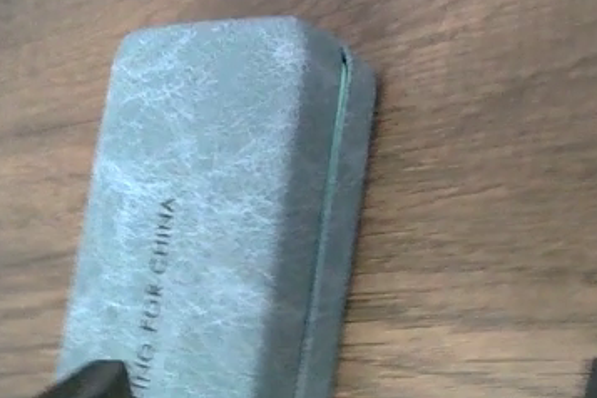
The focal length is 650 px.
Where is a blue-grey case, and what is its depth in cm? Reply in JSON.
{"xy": [223, 219], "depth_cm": 15.1}
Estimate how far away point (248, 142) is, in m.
0.151
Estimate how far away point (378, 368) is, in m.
0.163
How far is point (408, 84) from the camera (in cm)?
17.2
